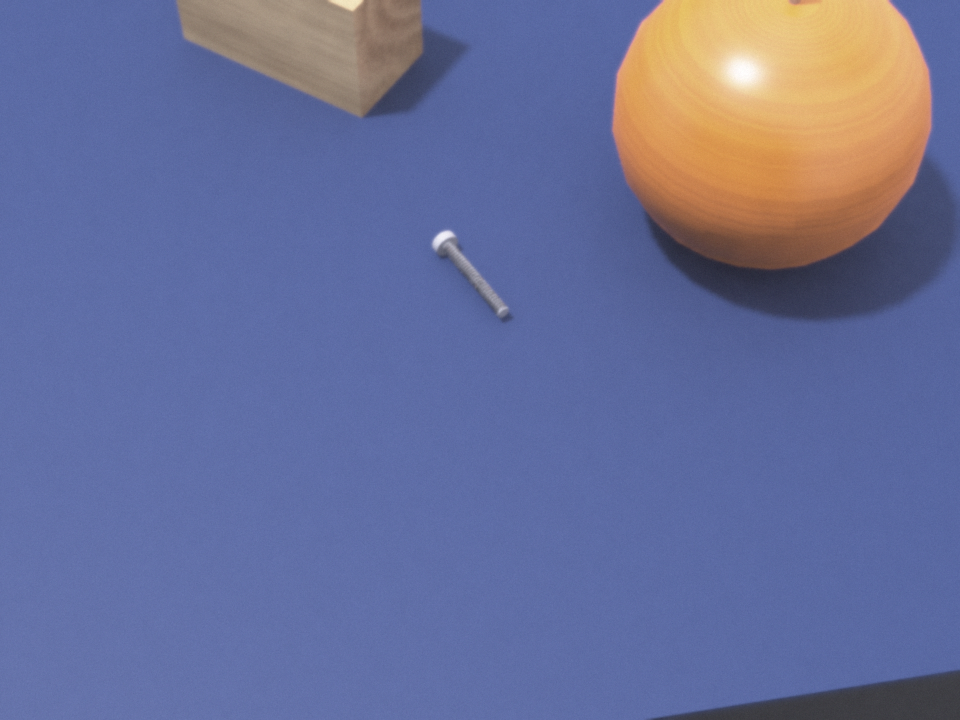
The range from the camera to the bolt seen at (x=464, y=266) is 32.6 cm.
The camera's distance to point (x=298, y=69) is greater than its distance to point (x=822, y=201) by 6.8 cm.
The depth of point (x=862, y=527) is 29.2 cm.
